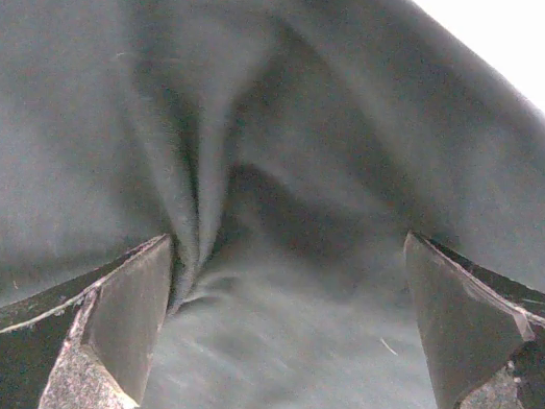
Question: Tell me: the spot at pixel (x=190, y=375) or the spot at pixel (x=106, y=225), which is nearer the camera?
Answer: spot at pixel (x=106, y=225)

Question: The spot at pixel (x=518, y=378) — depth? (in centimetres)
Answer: 7.5

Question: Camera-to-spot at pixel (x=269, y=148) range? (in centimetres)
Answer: 14.2

